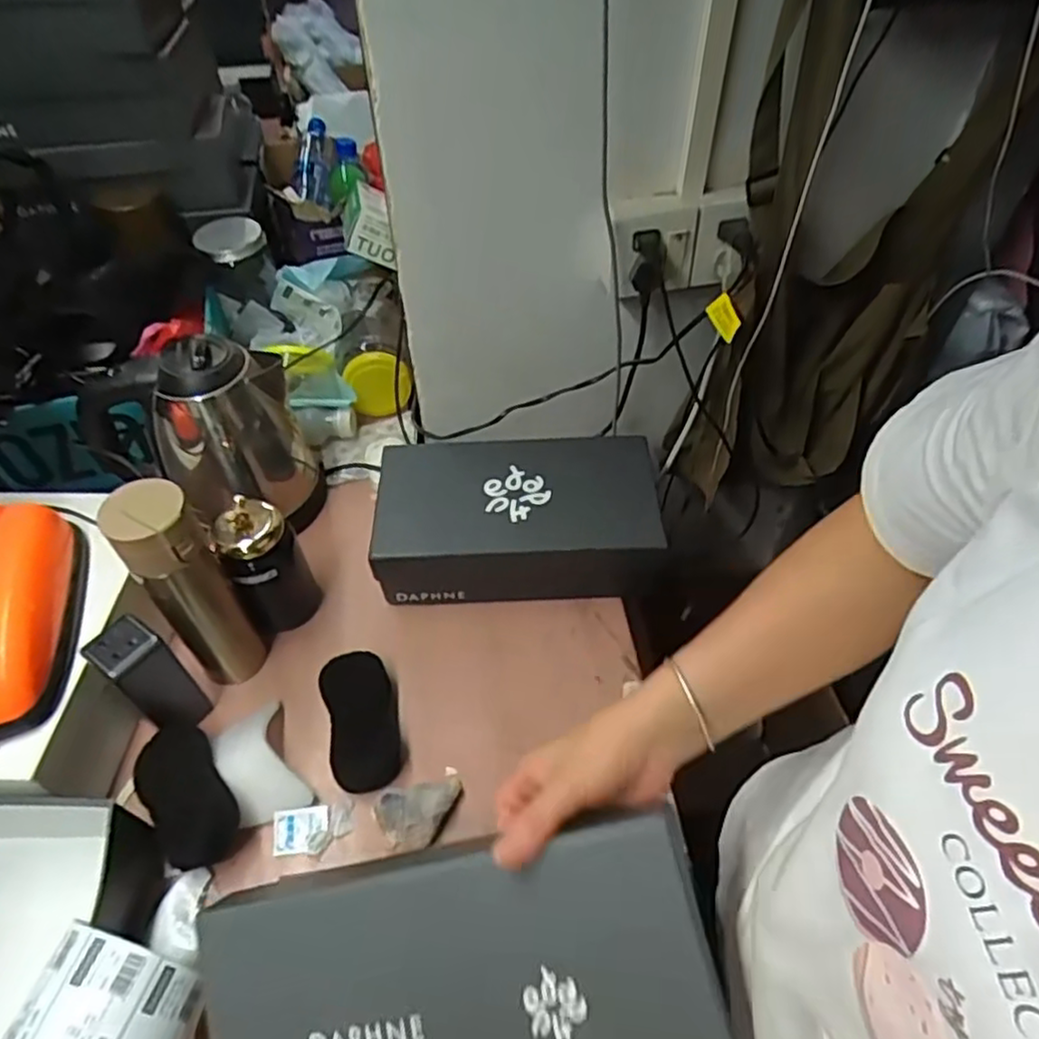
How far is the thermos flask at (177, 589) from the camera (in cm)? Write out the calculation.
Opposite edges: (127, 483), (235, 684)
Actual span ≈ 20.4 cm
Span in pixels = √((235 − 127)² + (684 − 483)²) = 228 px
Focal length ≈ 690 px
Depth = focal length × actual span / span in pixels = 690 × 20.4 / 228 = 61.7 cm
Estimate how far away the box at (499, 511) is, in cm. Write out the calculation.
Opposite edges: (372, 526), (661, 514)
Actual span ≈ 31.6 cm
Span in pixels = √((661 − 372)² + (526 − 514)²) = 289 px
Depth = focal length × actual span / span in pixels = 690 × 31.6 / 289 = 75.4 cm
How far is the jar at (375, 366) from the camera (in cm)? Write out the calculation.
Opposite edges: (369, 309), (390, 417)
Actual span ≈ 14.8 cm
Span in pixels = √((390 − 369)² + (417 − 309)²) = 110 px
Depth = focal length × actual span / span in pixels = 690 × 14.8 / 110 = 92.8 cm
